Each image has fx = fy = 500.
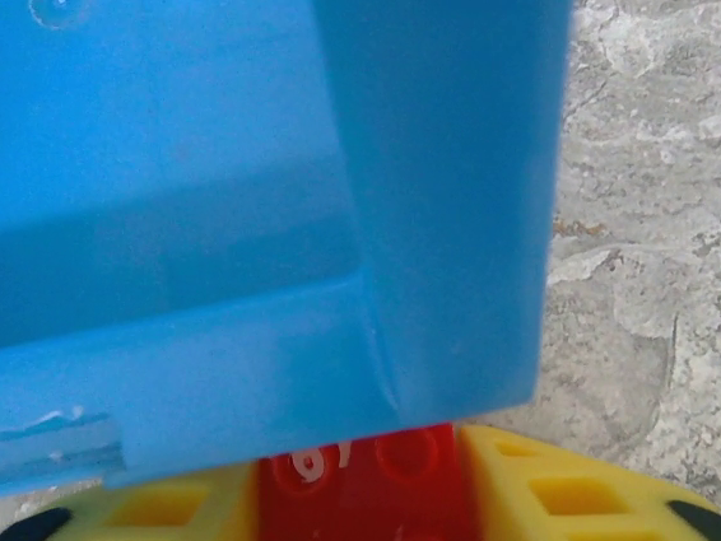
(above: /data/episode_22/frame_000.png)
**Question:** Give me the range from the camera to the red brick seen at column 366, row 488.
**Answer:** 8.1 centimetres

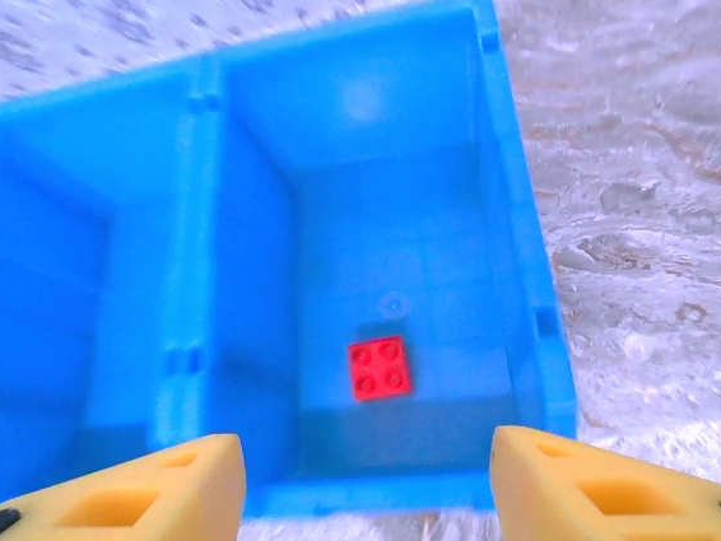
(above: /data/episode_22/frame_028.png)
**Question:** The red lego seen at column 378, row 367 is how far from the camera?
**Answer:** 27.9 centimetres

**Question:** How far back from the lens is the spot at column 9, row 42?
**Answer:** 43.4 centimetres

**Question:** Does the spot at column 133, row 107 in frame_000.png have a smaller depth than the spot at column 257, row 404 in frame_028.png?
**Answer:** yep

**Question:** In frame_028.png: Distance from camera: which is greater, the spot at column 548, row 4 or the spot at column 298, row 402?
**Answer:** the spot at column 548, row 4

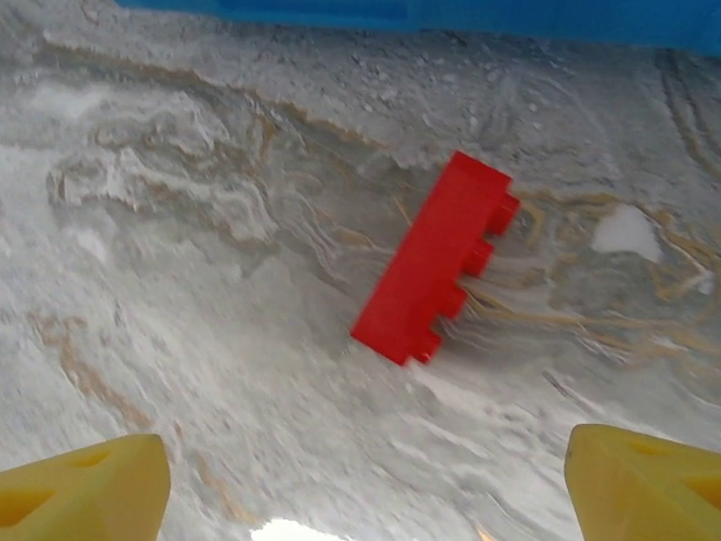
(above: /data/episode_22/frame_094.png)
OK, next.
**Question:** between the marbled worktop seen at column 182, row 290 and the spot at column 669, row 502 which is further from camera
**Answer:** the marbled worktop seen at column 182, row 290

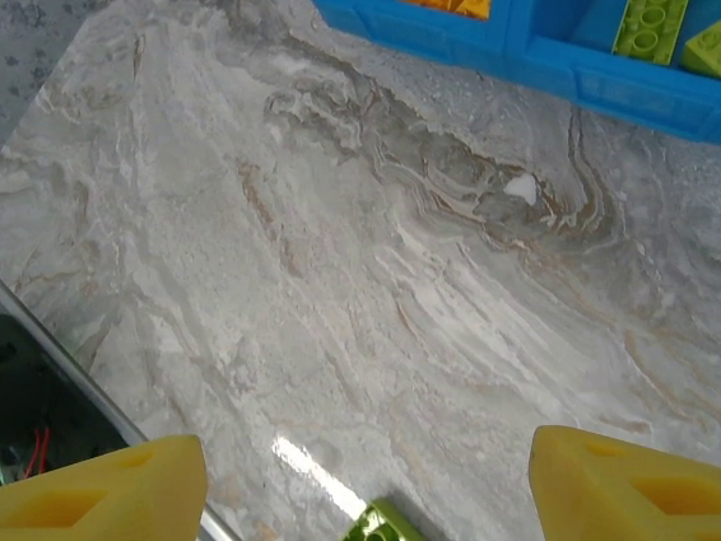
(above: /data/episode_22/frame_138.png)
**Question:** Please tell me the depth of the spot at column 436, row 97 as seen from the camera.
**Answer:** 35.4 centimetres

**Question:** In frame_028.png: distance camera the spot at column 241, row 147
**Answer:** 26.6 centimetres

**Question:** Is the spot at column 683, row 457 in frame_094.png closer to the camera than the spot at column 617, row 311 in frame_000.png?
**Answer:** yep

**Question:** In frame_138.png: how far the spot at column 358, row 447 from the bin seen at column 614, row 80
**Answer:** 25.5 centimetres

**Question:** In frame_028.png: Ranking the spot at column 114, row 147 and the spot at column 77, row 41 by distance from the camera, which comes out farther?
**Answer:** the spot at column 77, row 41

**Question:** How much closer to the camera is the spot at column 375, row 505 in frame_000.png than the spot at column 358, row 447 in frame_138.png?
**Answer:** 23.3 centimetres

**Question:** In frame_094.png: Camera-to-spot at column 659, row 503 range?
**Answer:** 6.7 centimetres

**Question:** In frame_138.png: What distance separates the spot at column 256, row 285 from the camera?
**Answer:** 37.2 centimetres

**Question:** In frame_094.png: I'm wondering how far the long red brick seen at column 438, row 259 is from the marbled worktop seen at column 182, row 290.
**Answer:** 10.4 centimetres

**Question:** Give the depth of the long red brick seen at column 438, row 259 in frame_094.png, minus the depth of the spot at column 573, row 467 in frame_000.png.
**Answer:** 7.1 centimetres

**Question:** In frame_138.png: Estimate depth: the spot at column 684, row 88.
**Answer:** 23.9 centimetres

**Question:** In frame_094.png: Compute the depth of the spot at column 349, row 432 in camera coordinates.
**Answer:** 17.5 centimetres

